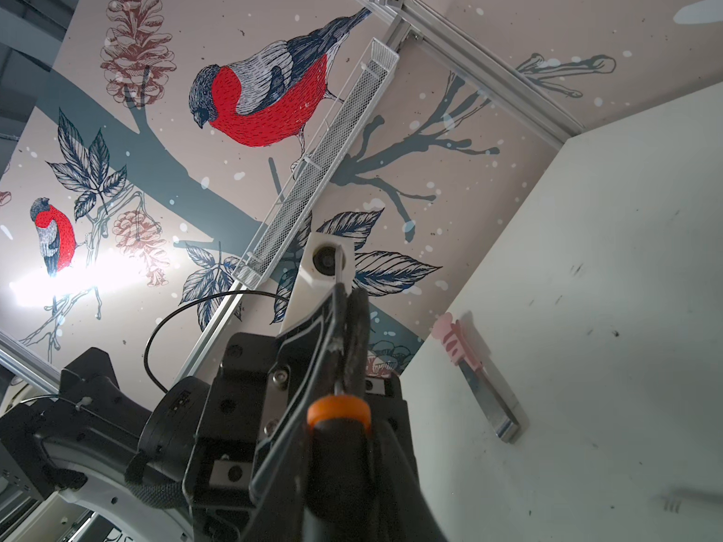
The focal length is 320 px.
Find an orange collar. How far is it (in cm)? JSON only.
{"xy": [338, 412], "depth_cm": 8.7}
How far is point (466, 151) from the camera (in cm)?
61.7
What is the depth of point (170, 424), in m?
0.202
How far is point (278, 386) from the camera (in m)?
0.144
